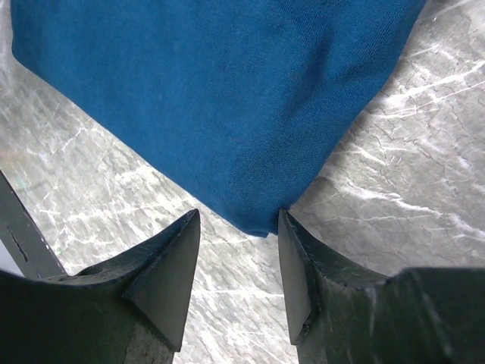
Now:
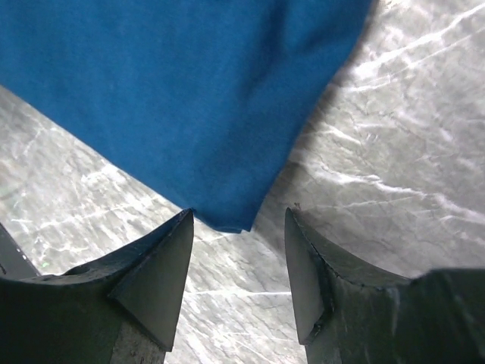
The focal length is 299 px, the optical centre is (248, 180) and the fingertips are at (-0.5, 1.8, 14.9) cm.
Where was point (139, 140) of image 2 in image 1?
[182, 147]
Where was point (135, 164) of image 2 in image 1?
[175, 167]
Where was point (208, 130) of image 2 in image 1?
[250, 143]
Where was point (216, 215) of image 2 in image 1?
[247, 219]
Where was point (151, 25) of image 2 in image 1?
[206, 48]
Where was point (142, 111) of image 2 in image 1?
[188, 121]
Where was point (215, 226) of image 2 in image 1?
[244, 229]
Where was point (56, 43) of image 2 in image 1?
[112, 55]
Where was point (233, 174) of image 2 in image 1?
[268, 183]
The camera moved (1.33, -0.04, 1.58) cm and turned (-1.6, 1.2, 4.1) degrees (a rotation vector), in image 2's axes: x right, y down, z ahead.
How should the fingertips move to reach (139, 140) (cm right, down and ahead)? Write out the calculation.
In image 1: (182, 147)
Lens distortion: small
Corrected for the turn = (182, 147) rotated by (1.6, -1.2, -4.1) degrees = (173, 143)
Shift in x = 173 - 139 = 34 px
Pixels from centre = 173 - 248 = -75 px
Depth = (focal length · move right - pixels from centre · move ahead) / shift = (299 · 1.33 - (-75) · 1.58) / 34 = (397.67 - (-118.5)) / 34 = 516.17 / 34 = 15.2 cm
Right of the camera = (x - centre x) · depth / focal length = (139 - 248) · 15.2 / 299 = -5.5 cm
Down from the camera = (y - centre y) · depth / focal length = (140 - 180) · 15.2 / 299 = -2.0 cm
Offset = (right, down, depth) - fingertips = (-5.5, -2.0, 15.2) - (-0.5, 1.8, 14.9) = (-5.0, -3.8, 0.3) cm
If I closed now, would that point be between the fingertips? no
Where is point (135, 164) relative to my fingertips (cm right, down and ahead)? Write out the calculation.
In image 1: (175, 167)
Lens distortion: small
Corrected for the turn = (175, 167) rotated by (1.6, -1.2, -4.1) degrees = (167, 164)
Shift in x = 167 - 135 = 32 px
Pixels from centre = 167 - 248 = -81 px
Depth = (focal length · move right - pixels from centre · move ahead) / shift = (299 · 1.33 - (-81) · 1.58) / 32 = (397.67 - (-127.98)) / 32 = 525.65 / 32 = 16.4 cm
Right of the camera = (x - centre x) · depth / focal length = (135 - 248) · 16.4 / 299 = -6.2 cm
Down from the camera = (y - centre y) · depth / focal length = (164 - 180) · 16.4 / 299 = -0.9 cm
Offset = (right, down, depth) - fingertips = (-6.2, -0.9, 16.4) - (-0.5, 1.8, 14.9) = (-5.7, -2.7, 1.5) cm
If I closed now, would that point be between the fingertips? no
